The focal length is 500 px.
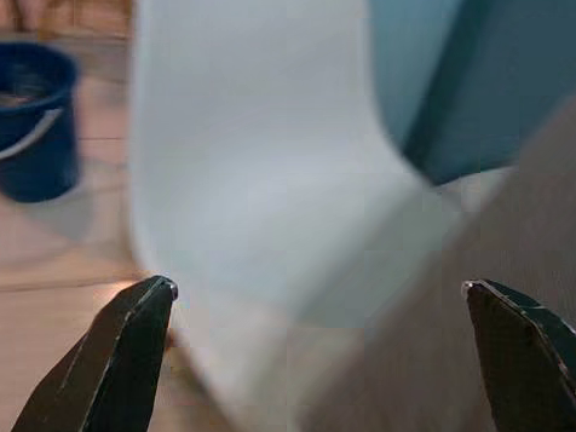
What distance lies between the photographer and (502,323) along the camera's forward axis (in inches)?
3.74

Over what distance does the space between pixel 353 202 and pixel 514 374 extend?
640 millimetres

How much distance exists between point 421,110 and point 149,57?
21.78 inches

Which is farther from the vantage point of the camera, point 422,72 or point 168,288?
point 422,72

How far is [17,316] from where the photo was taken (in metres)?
0.928

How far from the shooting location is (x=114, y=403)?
7.6 centimetres

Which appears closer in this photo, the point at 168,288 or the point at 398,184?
the point at 168,288

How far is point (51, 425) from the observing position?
0.217 ft

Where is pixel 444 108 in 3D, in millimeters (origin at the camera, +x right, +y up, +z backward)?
(265, 182, -834)

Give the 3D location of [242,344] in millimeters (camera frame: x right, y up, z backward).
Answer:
(-45, -128, -489)

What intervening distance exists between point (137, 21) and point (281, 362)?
13.47 inches

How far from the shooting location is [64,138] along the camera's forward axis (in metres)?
1.087

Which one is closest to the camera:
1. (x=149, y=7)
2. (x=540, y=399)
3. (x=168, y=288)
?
(x=540, y=399)

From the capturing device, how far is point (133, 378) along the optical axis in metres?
0.084

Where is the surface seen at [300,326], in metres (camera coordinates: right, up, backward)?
(0.013, -0.117, -0.520)

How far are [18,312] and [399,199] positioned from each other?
740mm

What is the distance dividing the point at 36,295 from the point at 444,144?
825 mm

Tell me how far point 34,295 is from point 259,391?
69.8 centimetres

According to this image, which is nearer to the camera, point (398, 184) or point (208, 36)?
point (208, 36)

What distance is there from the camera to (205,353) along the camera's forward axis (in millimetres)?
467

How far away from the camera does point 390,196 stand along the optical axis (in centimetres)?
74.7

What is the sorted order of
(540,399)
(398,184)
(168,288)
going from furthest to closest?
(398,184), (168,288), (540,399)

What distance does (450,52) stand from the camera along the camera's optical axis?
31.18 inches
